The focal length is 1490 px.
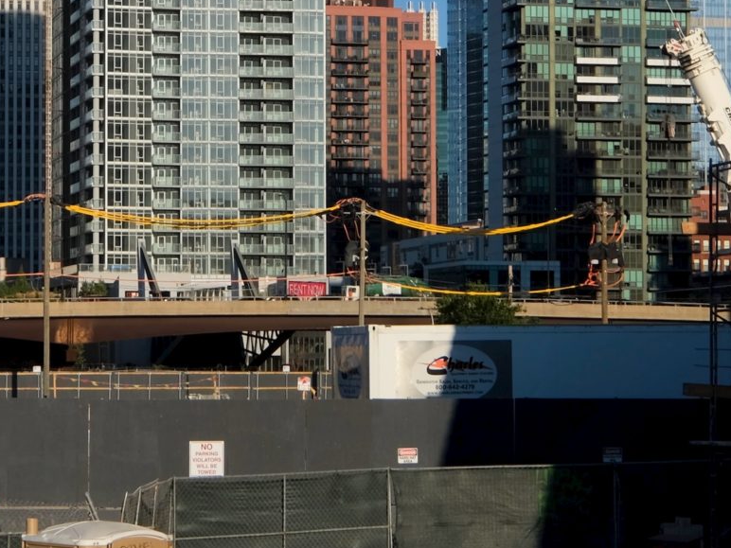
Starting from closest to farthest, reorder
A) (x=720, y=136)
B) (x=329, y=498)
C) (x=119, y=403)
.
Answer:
(x=329, y=498), (x=119, y=403), (x=720, y=136)

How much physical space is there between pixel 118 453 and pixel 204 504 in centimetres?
670

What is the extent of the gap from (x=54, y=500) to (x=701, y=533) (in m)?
12.2

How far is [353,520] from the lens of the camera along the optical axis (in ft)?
80.1

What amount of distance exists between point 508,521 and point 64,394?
34.6 m

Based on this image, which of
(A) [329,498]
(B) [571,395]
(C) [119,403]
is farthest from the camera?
(B) [571,395]

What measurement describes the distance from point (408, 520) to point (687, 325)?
50.6 feet

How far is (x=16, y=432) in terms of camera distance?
94.4 feet

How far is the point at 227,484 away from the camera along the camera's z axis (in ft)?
76.8

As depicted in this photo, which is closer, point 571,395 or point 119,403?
point 119,403

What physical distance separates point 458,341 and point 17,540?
18.6m

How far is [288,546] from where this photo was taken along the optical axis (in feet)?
78.0

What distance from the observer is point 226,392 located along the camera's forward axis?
60.5 meters

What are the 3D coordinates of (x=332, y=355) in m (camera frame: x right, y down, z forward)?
(-0.87, 2.16, 39.74)

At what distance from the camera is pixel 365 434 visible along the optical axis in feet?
103

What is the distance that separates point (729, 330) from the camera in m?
37.9

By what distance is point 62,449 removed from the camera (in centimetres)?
2908

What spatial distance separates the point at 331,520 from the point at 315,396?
28620 mm

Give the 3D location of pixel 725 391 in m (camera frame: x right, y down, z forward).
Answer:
(6.54, 2.14, 27.81)

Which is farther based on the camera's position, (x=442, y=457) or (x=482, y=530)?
(x=442, y=457)

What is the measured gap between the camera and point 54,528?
16.8m

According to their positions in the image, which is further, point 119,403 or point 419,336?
point 419,336

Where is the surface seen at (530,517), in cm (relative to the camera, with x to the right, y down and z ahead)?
(283, 419, 2604)
